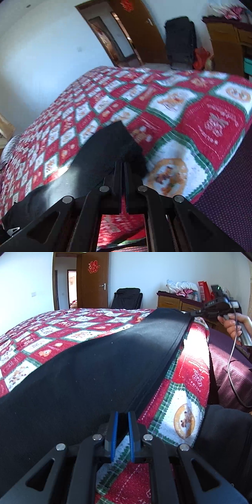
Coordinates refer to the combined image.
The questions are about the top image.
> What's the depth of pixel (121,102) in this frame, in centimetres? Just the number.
36.6
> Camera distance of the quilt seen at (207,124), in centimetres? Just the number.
12.6
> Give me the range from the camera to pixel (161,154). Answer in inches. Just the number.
5.4
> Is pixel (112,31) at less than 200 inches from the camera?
Yes
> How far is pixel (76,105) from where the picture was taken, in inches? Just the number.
25.2
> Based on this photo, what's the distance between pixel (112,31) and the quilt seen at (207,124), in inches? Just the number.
177.2
